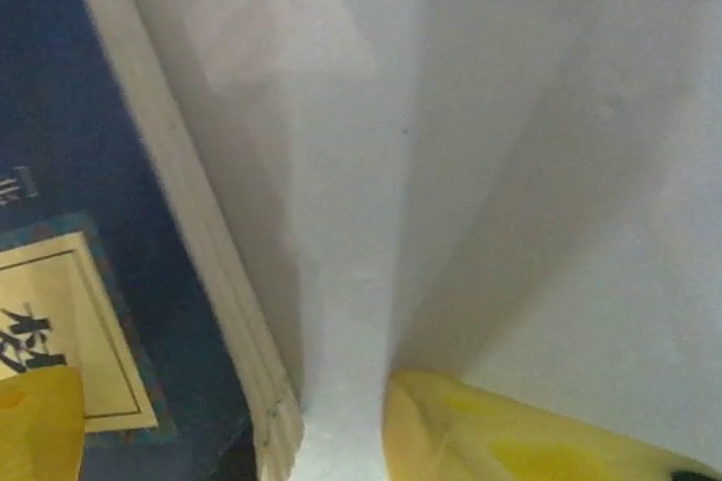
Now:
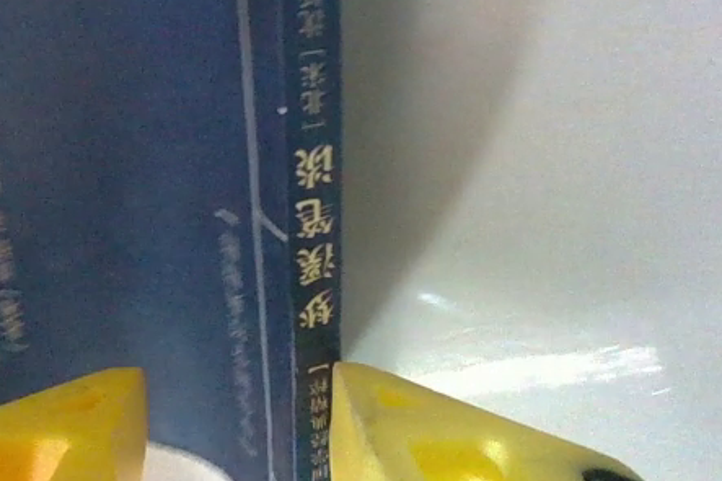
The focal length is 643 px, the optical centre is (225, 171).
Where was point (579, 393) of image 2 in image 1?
out of view
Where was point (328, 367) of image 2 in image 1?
on the gripper
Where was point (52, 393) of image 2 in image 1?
on the gripper
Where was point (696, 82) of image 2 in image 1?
out of view
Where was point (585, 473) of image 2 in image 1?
on the gripper
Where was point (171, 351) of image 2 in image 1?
out of view
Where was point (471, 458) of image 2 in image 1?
on the gripper
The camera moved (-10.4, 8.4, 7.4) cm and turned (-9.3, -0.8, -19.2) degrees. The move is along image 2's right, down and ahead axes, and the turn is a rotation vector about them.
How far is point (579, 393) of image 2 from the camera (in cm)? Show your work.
In image 1: out of view, so can't triangulate
Estimated depth: about 9.8 cm
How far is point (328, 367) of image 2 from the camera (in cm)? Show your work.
In image 1: it moves with the camera, so can't triangulate
Estimated depth: about 9.5 cm
